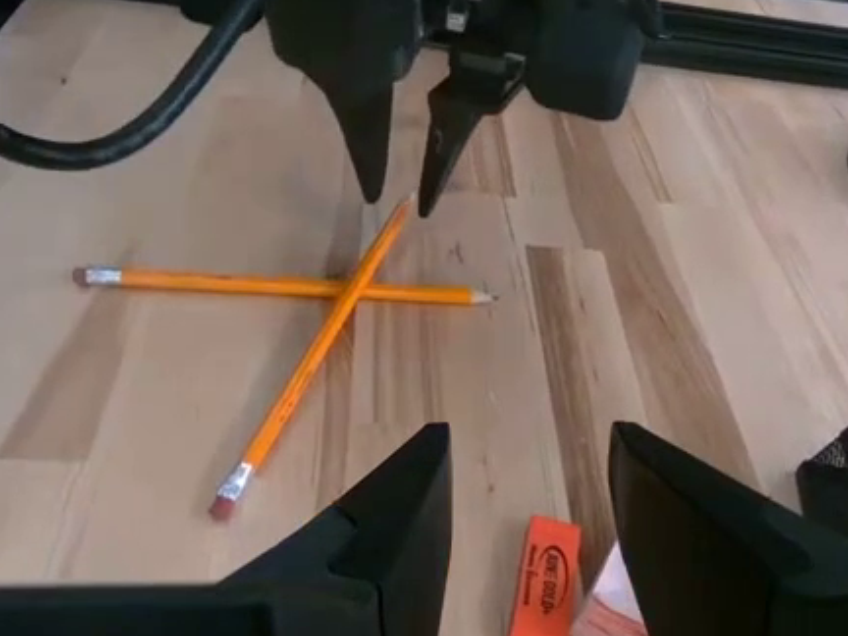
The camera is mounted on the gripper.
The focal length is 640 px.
In this image, the small orange block located at (540, 583) sits on the gripper's right.
In the gripper frame, the vertical correction needed to align with the small orange block located at (540, 583) is 105 mm down.
The axial distance from the jaws to the small orange block located at (540, 583) is 83 mm.
